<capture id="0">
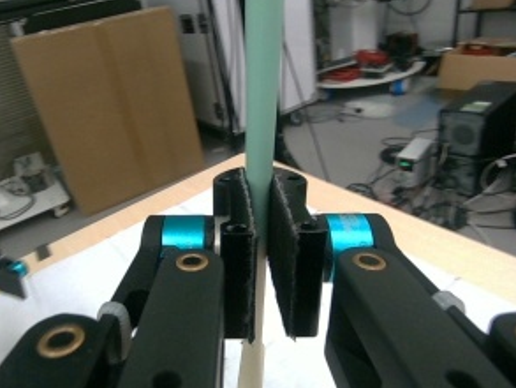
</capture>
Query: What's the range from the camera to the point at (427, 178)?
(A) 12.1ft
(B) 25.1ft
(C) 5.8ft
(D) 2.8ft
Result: (C) 5.8ft
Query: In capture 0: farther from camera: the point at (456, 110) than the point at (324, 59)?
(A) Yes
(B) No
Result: (B) No
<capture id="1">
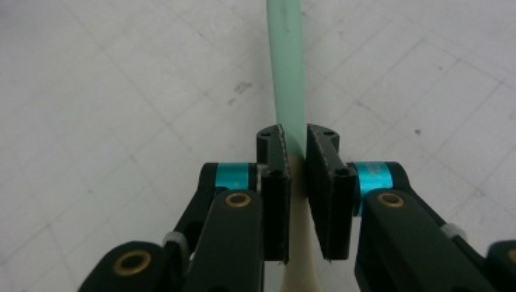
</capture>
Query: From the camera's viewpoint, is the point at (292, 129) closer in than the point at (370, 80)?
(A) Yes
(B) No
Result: (A) Yes
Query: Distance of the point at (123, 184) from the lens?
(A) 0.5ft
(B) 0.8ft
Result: (A) 0.5ft
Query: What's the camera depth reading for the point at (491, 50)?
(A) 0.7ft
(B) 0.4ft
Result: (B) 0.4ft
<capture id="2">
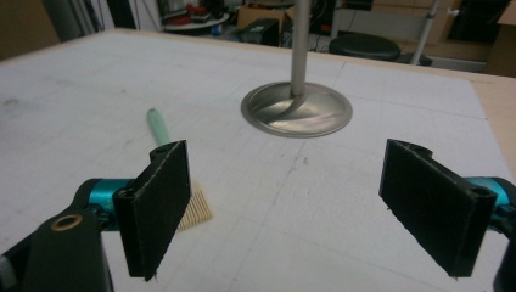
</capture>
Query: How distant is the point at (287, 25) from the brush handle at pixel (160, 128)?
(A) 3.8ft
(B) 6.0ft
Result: (B) 6.0ft
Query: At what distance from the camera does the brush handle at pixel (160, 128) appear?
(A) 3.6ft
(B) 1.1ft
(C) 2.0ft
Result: (B) 1.1ft
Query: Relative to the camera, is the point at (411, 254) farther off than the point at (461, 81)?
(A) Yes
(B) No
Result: (B) No
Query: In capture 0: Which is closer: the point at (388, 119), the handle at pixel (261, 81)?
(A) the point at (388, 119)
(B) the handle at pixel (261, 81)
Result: (B) the handle at pixel (261, 81)
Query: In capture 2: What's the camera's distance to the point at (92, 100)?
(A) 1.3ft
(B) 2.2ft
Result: (A) 1.3ft
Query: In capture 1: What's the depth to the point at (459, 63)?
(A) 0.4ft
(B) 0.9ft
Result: (A) 0.4ft
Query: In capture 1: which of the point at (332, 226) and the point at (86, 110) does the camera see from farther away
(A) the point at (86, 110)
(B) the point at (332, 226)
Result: (A) the point at (86, 110)
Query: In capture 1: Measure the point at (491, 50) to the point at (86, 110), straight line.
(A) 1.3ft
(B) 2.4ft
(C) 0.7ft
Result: (C) 0.7ft
